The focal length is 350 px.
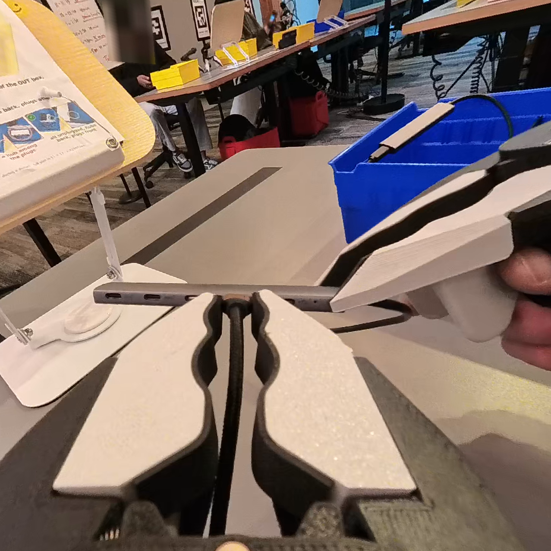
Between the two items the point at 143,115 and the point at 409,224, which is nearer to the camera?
the point at 409,224

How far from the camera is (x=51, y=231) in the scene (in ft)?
9.436

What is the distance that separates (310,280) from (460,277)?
26.0cm

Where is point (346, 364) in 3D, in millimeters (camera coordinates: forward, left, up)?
(91, -18, -24)

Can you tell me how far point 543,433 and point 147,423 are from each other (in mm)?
258

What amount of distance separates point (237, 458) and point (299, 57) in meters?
3.496

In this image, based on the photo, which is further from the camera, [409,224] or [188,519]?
[188,519]

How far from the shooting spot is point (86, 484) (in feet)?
0.179

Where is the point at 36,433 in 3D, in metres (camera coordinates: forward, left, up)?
(0.063, 0.050, -0.033)

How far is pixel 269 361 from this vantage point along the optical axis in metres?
0.094

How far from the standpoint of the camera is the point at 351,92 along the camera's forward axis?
14.454ft

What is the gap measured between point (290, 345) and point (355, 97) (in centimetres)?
432.8

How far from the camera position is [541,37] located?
234.9 centimetres

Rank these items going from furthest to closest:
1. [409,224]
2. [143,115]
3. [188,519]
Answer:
[143,115]
[188,519]
[409,224]

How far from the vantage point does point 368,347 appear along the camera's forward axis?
0.306 meters

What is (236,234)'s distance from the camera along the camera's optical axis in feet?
1.755

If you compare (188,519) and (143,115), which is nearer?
(188,519)

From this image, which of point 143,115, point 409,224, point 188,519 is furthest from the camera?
point 143,115

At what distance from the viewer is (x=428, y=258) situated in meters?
0.137

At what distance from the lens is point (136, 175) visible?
178.2cm

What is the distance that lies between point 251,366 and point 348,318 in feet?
0.335

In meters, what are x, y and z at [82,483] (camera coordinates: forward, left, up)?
(0.055, 0.035, -0.038)

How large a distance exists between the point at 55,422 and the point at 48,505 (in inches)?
0.77
